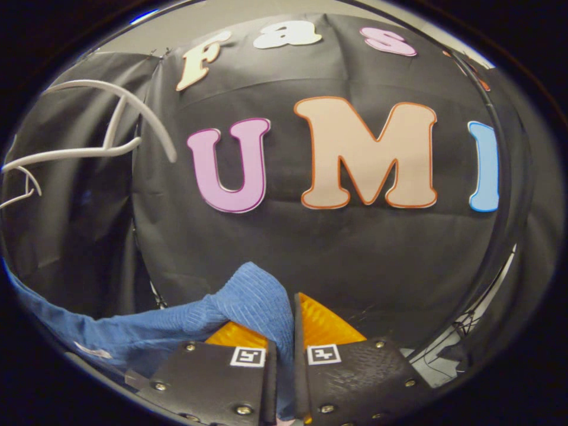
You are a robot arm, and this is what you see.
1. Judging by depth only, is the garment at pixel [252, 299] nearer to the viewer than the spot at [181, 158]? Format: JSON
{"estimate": true}
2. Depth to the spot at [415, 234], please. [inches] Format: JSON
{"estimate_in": 14.9}
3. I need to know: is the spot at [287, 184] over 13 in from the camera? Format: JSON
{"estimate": true}
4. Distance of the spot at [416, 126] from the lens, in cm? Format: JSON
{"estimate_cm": 31.6}
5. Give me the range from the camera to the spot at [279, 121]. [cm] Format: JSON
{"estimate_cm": 41.2}
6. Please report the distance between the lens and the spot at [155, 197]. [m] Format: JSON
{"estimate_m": 0.558}
